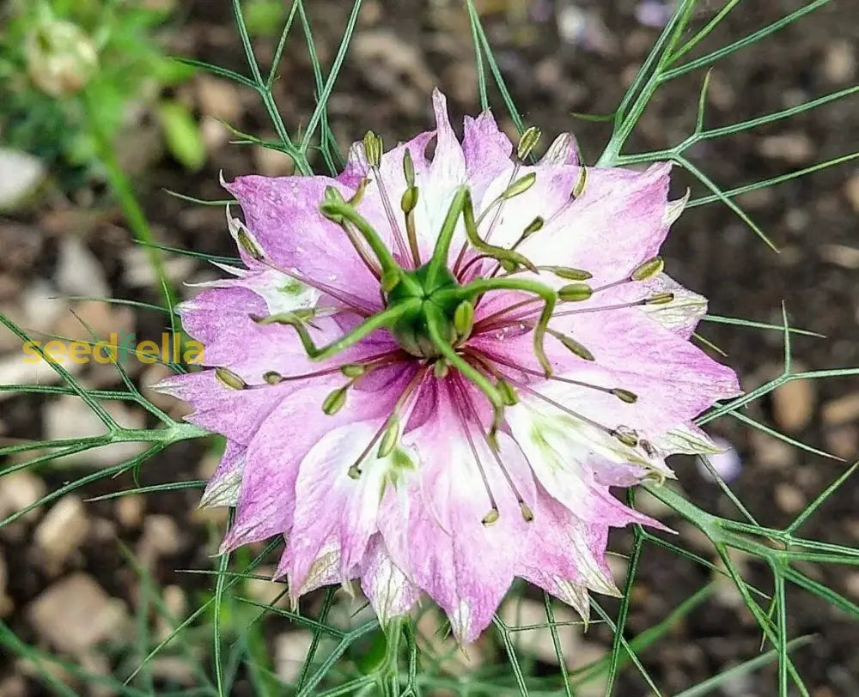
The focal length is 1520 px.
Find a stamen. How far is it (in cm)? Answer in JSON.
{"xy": [496, 457], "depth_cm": 11.7}
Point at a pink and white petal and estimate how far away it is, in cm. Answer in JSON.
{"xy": [456, 522], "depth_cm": 11.6}
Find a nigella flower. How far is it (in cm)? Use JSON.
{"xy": [449, 366], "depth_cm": 12.1}
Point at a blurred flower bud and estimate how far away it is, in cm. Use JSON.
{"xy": [60, 57], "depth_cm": 17.2}
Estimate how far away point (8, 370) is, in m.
0.22
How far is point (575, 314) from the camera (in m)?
0.12
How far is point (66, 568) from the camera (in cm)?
21.2
